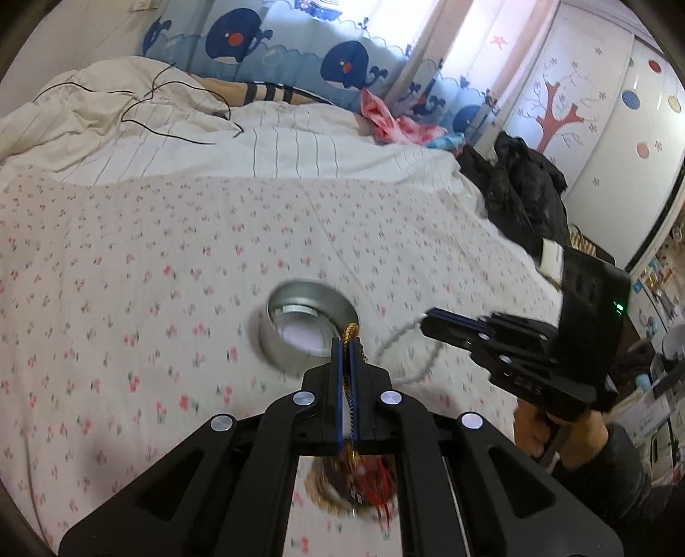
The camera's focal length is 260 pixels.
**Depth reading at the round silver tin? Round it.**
12in

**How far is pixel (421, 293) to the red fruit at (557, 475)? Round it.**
No red fruit in this image

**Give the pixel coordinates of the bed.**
(129, 257)

